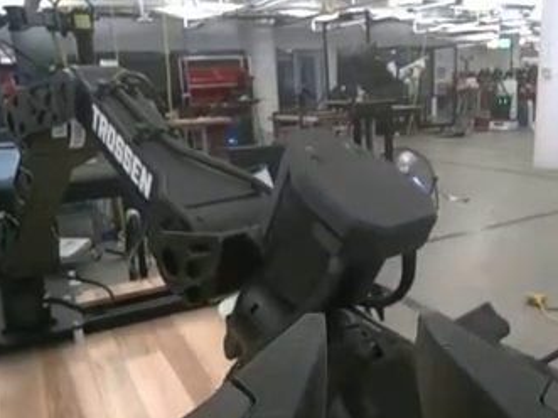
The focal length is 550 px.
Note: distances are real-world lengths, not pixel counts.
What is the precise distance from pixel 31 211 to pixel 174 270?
1.224ft

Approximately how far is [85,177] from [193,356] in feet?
2.30

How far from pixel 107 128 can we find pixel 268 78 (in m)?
4.94

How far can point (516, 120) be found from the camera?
535.6cm

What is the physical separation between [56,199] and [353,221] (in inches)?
17.97

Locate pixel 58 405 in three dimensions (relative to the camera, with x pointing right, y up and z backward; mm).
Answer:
(-227, -203, -570)

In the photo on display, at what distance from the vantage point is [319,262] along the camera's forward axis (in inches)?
9.27

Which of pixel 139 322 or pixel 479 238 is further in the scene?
pixel 479 238

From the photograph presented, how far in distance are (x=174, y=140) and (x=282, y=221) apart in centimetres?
15.2

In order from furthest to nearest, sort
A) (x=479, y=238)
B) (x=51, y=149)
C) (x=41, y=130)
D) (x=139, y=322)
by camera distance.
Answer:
(x=479, y=238) → (x=139, y=322) → (x=51, y=149) → (x=41, y=130)

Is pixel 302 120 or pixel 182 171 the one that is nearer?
pixel 182 171

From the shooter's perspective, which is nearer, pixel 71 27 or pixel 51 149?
pixel 51 149

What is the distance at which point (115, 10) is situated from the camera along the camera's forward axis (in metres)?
4.93

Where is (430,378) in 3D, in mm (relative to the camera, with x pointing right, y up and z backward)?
(26, -29, -92)

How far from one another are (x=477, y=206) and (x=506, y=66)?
1.66 m

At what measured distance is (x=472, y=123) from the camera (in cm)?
537.8

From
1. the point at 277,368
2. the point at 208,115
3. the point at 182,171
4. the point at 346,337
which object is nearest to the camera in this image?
the point at 277,368

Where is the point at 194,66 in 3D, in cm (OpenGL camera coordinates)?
(-73.3, 125.1, -498.4)

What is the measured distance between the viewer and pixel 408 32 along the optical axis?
207.47 inches

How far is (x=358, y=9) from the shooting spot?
524.4cm

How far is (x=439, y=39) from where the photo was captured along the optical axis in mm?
5282

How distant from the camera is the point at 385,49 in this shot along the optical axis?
520.8 centimetres

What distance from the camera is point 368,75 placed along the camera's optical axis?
5.20 m
